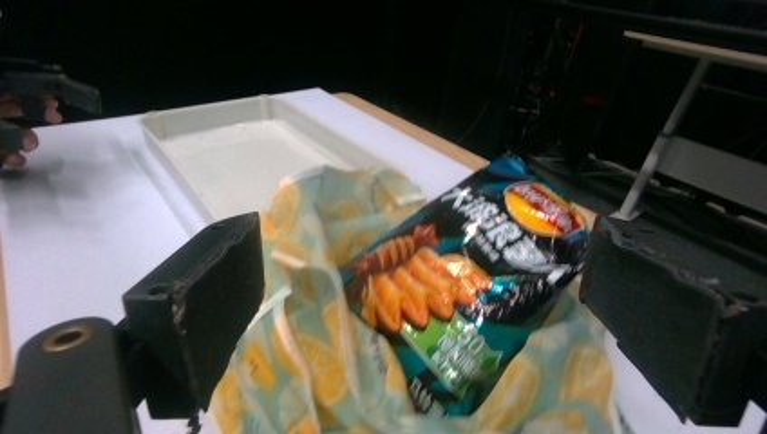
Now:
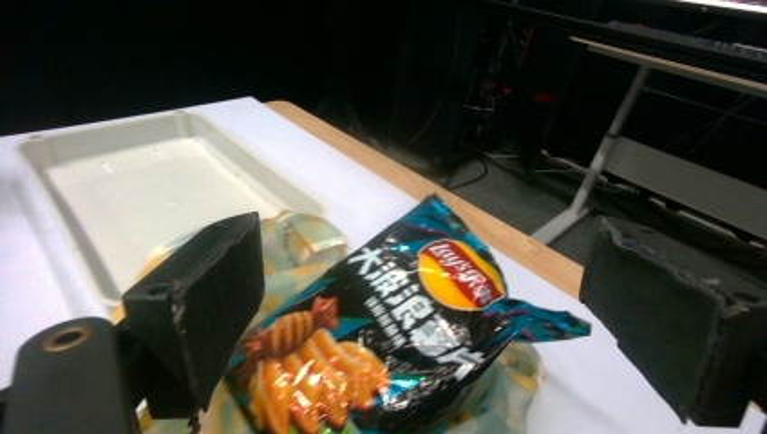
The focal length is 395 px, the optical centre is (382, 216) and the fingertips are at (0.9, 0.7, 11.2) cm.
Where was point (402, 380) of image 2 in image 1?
[501, 283]
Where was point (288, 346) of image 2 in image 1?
[394, 262]
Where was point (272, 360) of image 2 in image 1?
[380, 274]
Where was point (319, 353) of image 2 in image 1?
[424, 265]
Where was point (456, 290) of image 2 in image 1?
[541, 218]
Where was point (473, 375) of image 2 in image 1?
[563, 281]
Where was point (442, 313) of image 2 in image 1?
[529, 236]
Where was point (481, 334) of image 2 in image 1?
[565, 254]
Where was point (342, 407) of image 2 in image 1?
[449, 303]
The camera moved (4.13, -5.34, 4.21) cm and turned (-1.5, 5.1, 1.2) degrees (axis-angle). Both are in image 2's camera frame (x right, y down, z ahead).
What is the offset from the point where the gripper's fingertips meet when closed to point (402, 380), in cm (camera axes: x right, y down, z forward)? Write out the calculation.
In image 1: (501, 283)
Lens distortion: small
With the camera's turn undone = (501, 283) rotated by (1.5, -5.1, -1.2) degrees = (464, 269)
Shift in y = 269 - 380 = -111 px
Pixels from centre = 269 - 216 = 53 px
Depth = (focal length * move down - pixels from centre * move ahead) / shift = (395 * (-5.34) - 53 * 4.21) / (-111) = (-2109.3 - 223.13) / (-111) = -2332.43 / (-111) = 21.0 cm
Right of the camera = (x - centre x) * depth / focal length = (402 - 382) * 21.0 / 395 = 1.1 cm
Down from the camera = (y - centre y) * depth / focal length = (380 - 216) * 21.0 / 395 = 8.7 cm
Offset = (right, down, depth) - fingertips = (1.1, 8.7, 21.0) - (0.9, 0.7, 11.2) = (0.2, 8.0, 9.8) cm
Is that point where the fingertips would close? no
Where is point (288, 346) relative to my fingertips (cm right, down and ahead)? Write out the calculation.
In image 1: (394, 262)
Lens distortion: small
With the camera's turn undone = (394, 262) rotated by (1.5, -5.1, -1.2) degrees = (360, 252)
Shift in y = 252 - 346 = -94 px
Pixels from centre = 252 - 216 = 36 px
Depth = (focal length * move down - pixels from centre * move ahead) / shift = (395 * (-5.34) - 36 * 4.21) / (-94) = (-2109.3 - 151.56) / (-94) = -2260.86 / (-94) = 24.1 cm
Right of the camera = (x - centre x) * depth / focal length = (288 - 382) * 24.1 / 395 = -5.7 cm
Down from the camera = (y - centre y) * depth / focal length = (346 - 216) * 24.1 / 395 = 7.9 cm
Offset = (right, down, depth) - fingertips = (-5.7, 7.9, 24.1) - (0.9, 0.7, 11.2) = (-6.6, 7.2, 12.9) cm
Is that point where the fingertips would close? no
